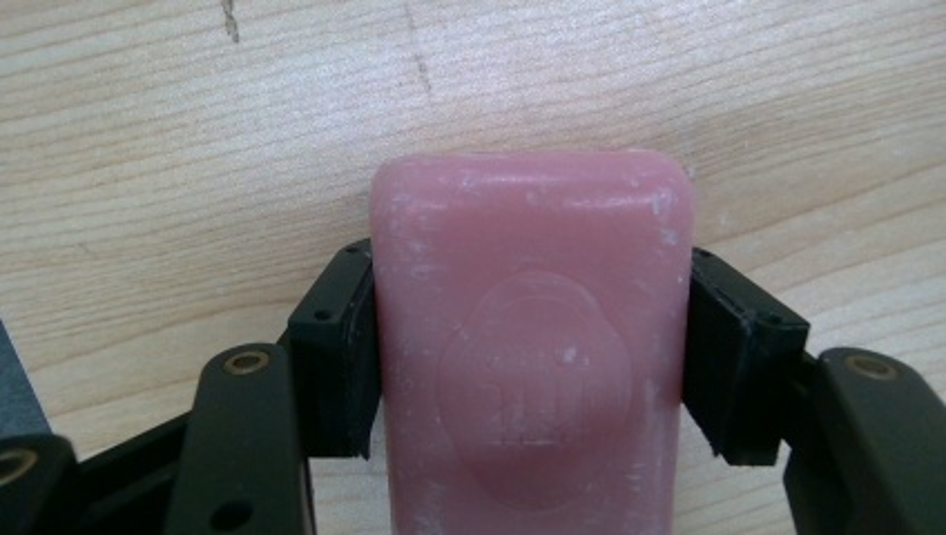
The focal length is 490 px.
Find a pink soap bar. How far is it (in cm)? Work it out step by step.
Location: (529, 244)
Endpoints: (382, 343), (681, 343)
Size in the image = 681 − 382 = 299 px
Real size ≈ 4.7 cm
Distance from the camera = focal length × real size / size in the image = 490 × 4.7 / 299 = 7.7 cm
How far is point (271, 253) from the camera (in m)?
0.105
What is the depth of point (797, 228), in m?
0.103
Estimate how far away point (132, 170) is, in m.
0.102
